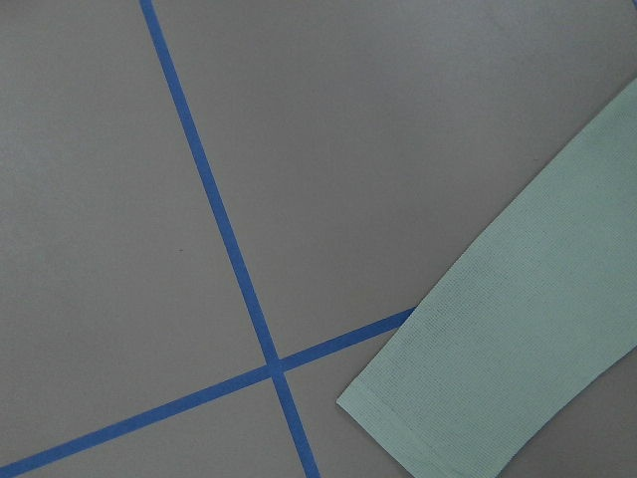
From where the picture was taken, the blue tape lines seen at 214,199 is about 37cm away.
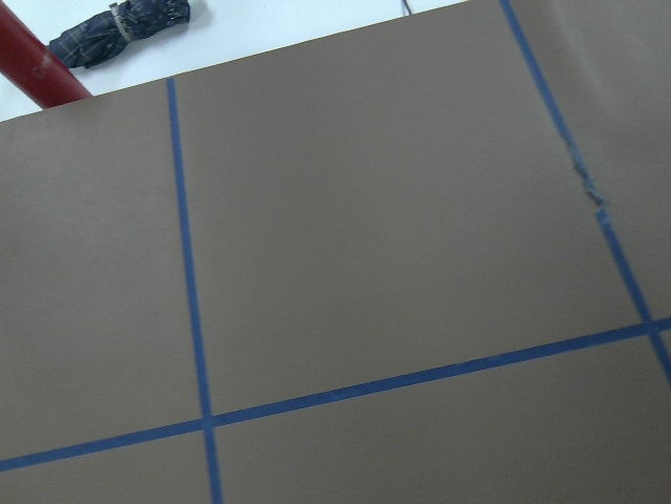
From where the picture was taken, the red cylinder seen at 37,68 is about 60cm away.
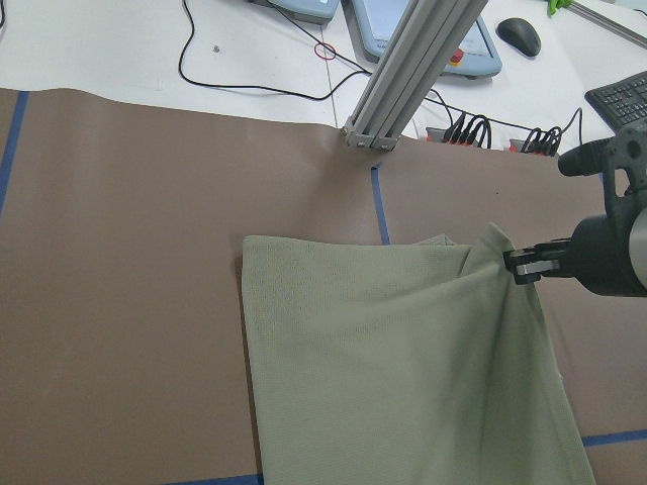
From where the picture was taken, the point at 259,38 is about 81cm away.
